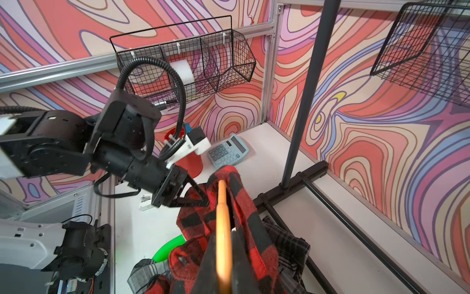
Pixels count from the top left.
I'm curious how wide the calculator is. 0.150 m.
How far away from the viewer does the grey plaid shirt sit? 0.080 m.
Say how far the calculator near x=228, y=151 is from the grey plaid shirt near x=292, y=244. 0.590 m.
